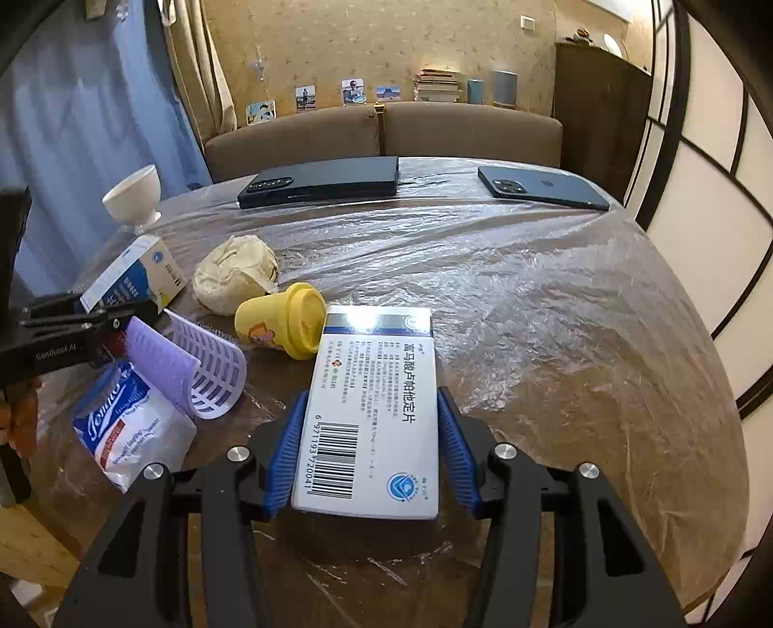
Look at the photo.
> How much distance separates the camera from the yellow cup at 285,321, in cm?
About 12.7 cm from the camera.
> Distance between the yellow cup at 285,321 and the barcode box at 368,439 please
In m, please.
0.062 m
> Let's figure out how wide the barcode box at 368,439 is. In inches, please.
1.9 in
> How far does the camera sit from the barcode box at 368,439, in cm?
Approximately 9.7 cm.
